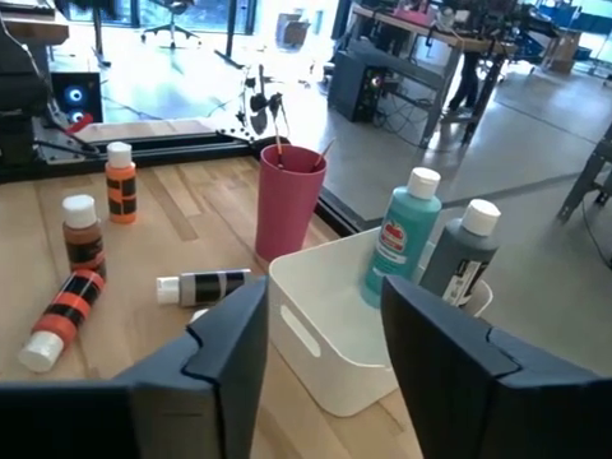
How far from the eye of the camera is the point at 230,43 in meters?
4.377

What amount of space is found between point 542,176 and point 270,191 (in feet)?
11.234

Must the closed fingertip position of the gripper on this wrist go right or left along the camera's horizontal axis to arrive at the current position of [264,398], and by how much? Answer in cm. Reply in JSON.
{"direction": "left", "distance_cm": 4.4}

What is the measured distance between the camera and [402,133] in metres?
3.536

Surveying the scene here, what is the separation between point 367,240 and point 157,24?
4.841 m

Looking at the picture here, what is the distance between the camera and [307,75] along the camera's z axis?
425.8 cm

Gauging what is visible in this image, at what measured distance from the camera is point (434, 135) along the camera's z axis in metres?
3.621

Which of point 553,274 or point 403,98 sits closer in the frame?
point 553,274

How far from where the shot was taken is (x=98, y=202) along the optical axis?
1.808 ft

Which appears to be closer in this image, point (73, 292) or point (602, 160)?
point (73, 292)

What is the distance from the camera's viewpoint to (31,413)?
0.034 meters

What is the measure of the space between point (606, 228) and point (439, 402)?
3252mm

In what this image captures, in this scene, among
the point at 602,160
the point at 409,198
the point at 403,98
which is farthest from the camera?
the point at 403,98

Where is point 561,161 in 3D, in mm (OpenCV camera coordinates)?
(2210, -591, 3618)

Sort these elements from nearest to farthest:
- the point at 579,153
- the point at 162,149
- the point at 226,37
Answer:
the point at 162,149, the point at 579,153, the point at 226,37

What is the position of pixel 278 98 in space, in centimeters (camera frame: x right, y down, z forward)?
(-17.6, -83.1, 262.4)

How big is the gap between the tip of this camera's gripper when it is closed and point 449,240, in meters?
0.297

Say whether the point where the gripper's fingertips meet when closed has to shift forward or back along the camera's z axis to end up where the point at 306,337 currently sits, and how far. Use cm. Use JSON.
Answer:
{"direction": "forward", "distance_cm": 25.4}

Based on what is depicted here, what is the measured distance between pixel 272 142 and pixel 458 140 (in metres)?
3.285

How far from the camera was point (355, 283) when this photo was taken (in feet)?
1.606

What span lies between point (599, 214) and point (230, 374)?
3.466 m

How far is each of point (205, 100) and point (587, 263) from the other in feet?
9.345

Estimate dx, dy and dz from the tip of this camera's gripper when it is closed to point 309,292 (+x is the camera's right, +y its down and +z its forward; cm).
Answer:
(-0.4, 5.0, 33.5)

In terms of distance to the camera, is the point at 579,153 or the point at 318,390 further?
the point at 579,153

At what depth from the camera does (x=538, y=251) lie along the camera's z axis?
92.18 inches

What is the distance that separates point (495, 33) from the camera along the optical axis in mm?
3135

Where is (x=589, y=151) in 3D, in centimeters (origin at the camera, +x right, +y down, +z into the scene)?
(266.9, -73.9, 393.6)
